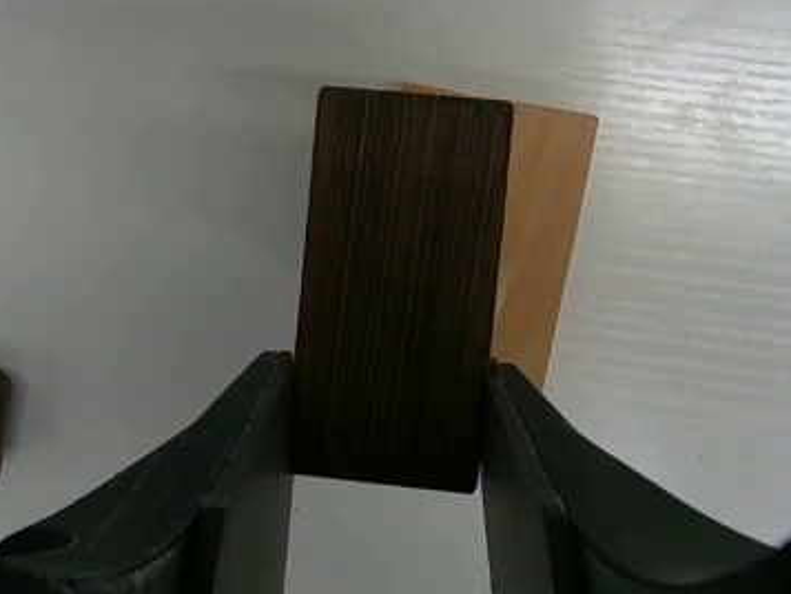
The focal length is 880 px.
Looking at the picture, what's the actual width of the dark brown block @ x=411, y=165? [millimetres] 30
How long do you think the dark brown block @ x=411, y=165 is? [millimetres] 59
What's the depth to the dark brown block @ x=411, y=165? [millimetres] 130
